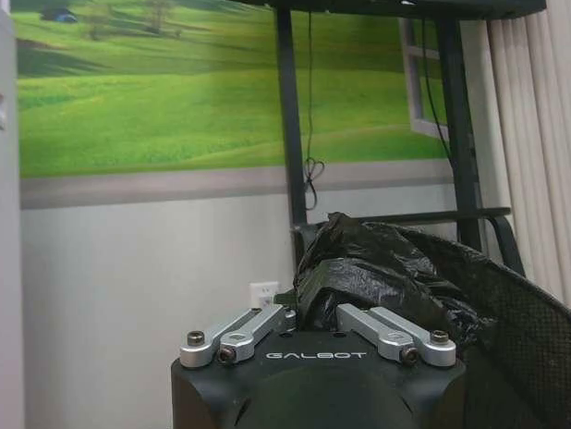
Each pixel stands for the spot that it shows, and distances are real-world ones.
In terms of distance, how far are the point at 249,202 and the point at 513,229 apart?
0.776 m

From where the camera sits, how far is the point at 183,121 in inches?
41.67

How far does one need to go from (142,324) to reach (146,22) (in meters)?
0.866

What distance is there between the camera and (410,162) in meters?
1.172

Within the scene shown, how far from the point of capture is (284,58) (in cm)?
97.8

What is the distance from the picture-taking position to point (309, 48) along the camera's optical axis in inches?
44.84

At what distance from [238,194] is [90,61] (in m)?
0.563

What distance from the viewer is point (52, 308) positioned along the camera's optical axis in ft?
3.141

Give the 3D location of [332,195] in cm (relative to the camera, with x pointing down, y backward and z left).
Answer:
(-5.7, -111.9, -14.2)

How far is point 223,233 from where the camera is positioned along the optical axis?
105.0cm

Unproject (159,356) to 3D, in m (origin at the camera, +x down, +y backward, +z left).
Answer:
(0.390, -0.993, 0.346)

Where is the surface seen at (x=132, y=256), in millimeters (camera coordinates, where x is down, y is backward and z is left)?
(117, -1003, 423)

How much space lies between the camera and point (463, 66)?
119.2 centimetres

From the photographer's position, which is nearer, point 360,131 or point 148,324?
point 148,324

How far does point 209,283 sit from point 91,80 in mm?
661

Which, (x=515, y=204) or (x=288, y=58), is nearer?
(x=288, y=58)

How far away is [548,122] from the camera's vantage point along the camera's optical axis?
1.102m

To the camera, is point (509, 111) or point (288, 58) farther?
point (509, 111)

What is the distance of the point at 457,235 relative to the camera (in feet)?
3.559

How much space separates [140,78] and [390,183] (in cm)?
81.1

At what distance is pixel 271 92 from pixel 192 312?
685 millimetres
